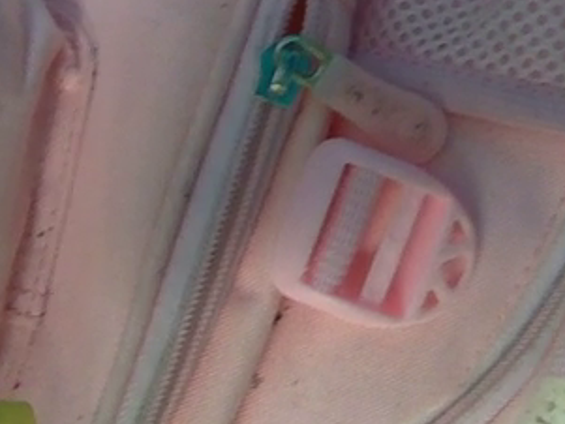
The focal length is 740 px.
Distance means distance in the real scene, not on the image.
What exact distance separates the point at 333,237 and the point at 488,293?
3.8cm

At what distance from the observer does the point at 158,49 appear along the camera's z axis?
0.506ft

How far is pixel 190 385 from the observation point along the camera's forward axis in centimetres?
15.2

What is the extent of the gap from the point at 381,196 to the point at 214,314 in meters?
0.041

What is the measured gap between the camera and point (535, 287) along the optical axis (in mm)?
154

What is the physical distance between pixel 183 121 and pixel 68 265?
4.2cm

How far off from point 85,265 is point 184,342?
0.029m

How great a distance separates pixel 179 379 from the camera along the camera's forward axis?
0.151 metres

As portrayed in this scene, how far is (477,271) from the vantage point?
0.158 metres

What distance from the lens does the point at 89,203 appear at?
0.161 m

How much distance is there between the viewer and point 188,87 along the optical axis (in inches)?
5.91

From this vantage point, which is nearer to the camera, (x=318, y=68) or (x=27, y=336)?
(x=318, y=68)

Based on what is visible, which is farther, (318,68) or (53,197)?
(53,197)

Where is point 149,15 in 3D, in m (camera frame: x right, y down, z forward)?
(-0.028, -0.042, 0.156)

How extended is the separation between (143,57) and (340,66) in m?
0.044

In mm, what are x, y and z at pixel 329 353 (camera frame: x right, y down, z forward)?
(10, 30, 160)

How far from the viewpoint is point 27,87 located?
158 millimetres

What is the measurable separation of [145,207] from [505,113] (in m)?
0.077

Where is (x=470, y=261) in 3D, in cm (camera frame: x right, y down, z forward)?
(3.9, 1.0, 15.4)

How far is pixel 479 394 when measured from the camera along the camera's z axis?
0.551 ft
